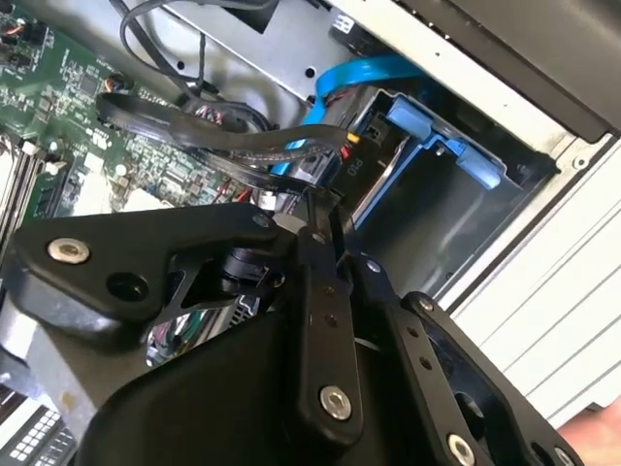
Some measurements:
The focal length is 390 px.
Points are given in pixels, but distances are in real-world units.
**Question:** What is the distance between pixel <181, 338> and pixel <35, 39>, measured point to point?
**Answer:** 9.4 inches

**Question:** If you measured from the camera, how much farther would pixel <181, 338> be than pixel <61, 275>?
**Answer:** 8.5 inches

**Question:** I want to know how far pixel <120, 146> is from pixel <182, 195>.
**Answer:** 2.4 inches

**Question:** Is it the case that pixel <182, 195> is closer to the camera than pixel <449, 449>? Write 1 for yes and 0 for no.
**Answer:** 0

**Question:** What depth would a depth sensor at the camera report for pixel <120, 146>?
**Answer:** 11.7 inches

